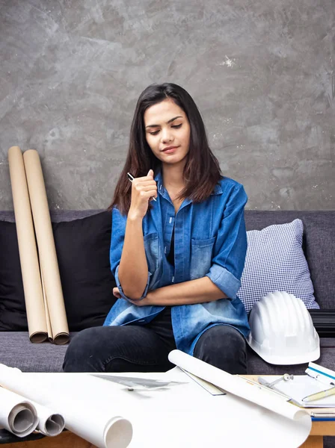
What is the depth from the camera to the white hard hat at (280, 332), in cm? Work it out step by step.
Opposite edges: (284, 292), (284, 365)
True size parallel to the image plane: about 23.7 cm
Size in the image = 365 - 292 = 73 px
Focal length: about 570 px
Distance = focal length * true size / size in the image = 570 * 23.7 / 73 = 185.1 cm
